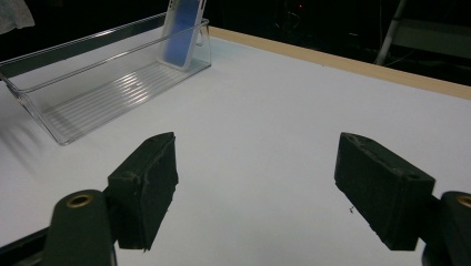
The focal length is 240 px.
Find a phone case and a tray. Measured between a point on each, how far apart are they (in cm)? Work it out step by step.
Phone case: pixel (183, 39), depth ≈ 36.3 cm
Tray: pixel (79, 82), depth ≈ 27.3 cm
Gap in the image plane ≈ 13.0 cm
Depth gap = 36.3 − 27.3 = 9.0 cm
Distance = √(gap in the image plane² + depth gap²) = √(13.0² + 9.0²) = 15.8 cm
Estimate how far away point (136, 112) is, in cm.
31.4
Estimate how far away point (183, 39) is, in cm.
36.3
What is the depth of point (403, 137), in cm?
26.0
